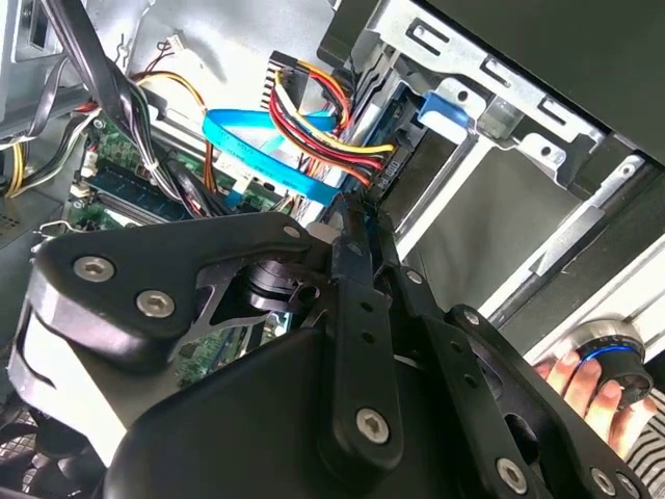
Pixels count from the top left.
### Note to self: check how much farther the blue-ringed knob at (613, 364) is from the camera than the spot at pixel (425, 319).
[a] 12.7 cm
[b] 25.2 cm
[b]

### Note to self: check how much farther the spot at pixel (390, 83) is from the camera than the spot at pixel (491, 88).
[a] 1.9 cm
[b] 3.4 cm
[c] 1.1 cm
[b]

### Note to self: check how much farther the spot at pixel (367, 190) is from the camera than the spot at pixel (563, 42).
[a] 4.7 cm
[b] 1.4 cm
[c] 2.6 cm
[d] 8.5 cm
[a]

